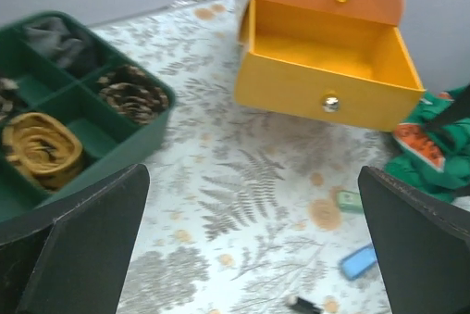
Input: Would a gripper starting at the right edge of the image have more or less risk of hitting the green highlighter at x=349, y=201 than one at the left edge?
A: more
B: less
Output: A
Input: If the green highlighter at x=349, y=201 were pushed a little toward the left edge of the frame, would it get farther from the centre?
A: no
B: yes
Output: A
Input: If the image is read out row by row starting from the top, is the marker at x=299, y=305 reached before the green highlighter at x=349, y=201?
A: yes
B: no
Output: B
